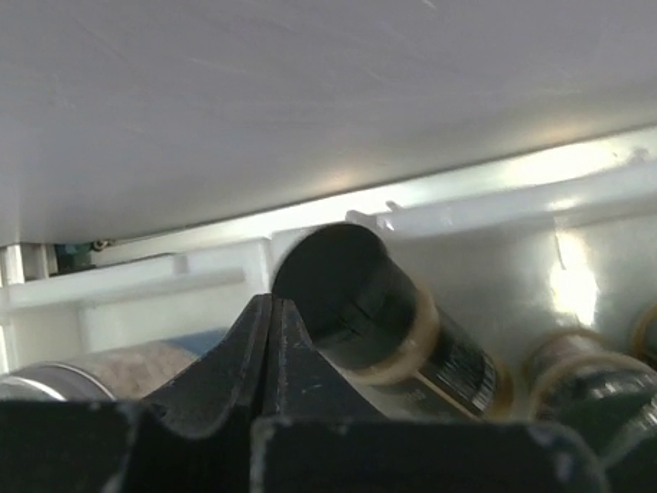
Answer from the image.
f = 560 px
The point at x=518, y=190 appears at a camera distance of 0.174 m.
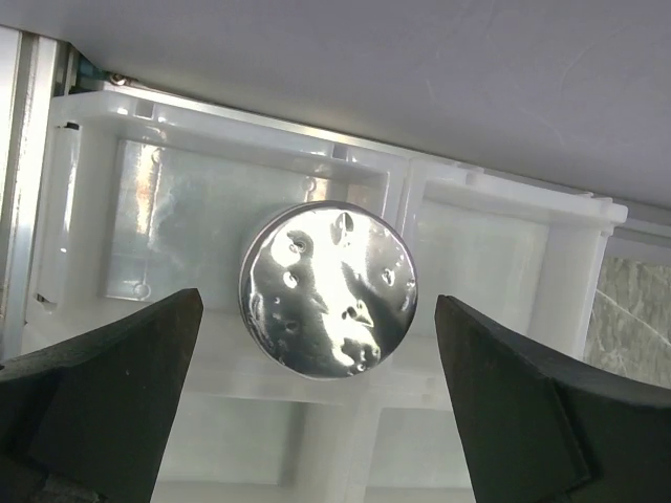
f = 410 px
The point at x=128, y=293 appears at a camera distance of 0.257 m.
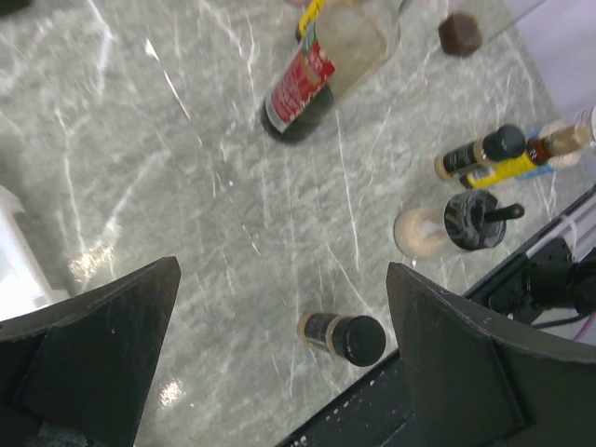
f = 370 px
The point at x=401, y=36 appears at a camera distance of 0.515 m.
